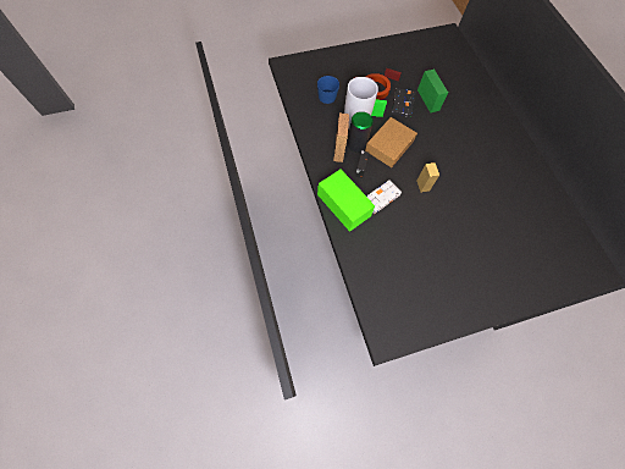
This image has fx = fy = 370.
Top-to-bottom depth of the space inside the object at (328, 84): 2.2 inches
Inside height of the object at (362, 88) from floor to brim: 5.9 inches
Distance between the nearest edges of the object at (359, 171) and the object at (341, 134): 2.0 inches
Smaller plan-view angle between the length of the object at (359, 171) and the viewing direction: 10 degrees
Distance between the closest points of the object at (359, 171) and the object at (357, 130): 0.9 inches
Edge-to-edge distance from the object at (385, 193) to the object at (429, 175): 2.6 inches
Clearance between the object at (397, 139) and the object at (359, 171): 1.0 inches
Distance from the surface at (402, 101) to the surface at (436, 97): 4.5 inches
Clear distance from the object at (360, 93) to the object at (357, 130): 0.5 inches
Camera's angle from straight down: 24 degrees
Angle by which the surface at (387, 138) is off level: 0 degrees
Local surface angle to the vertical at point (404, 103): 90 degrees
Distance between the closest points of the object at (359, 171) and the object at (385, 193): 2.4 inches
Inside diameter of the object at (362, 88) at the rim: 3.3 inches
